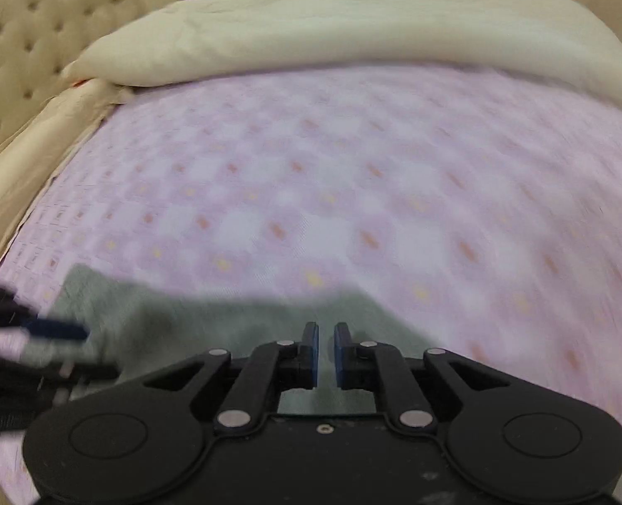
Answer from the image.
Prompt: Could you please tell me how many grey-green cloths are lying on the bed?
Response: There is one grey-green cloth on the bed.

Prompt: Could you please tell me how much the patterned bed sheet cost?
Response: I'm sorry, but the price of the bed sheet can't be told from this photo.

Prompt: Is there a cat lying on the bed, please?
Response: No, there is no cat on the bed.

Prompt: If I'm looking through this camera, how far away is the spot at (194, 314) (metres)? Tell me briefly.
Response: It's roughly 0.221 m from the lens.

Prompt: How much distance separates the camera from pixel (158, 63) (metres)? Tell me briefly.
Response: 0.553 m.

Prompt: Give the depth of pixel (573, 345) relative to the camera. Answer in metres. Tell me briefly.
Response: Around 0.158 m.

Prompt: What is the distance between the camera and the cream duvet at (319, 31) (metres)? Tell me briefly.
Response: 0.461 m from the camera.

